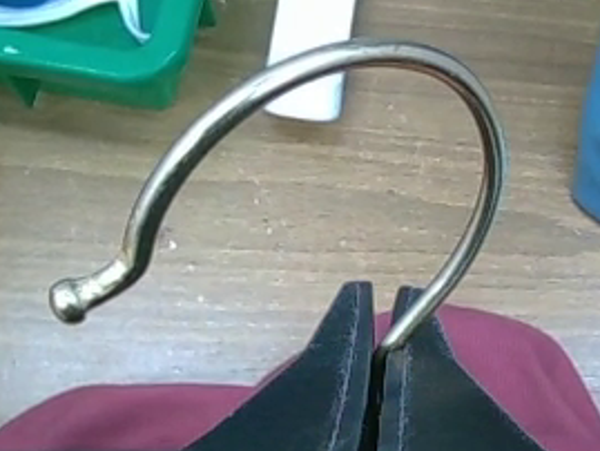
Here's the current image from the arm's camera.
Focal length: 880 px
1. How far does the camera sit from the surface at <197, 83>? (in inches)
14.0 inches.
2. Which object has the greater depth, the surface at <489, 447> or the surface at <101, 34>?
The surface at <101, 34>.
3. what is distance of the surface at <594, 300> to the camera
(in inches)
12.9 inches.
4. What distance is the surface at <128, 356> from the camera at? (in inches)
13.0 inches.
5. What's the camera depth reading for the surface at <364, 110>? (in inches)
13.8 inches.
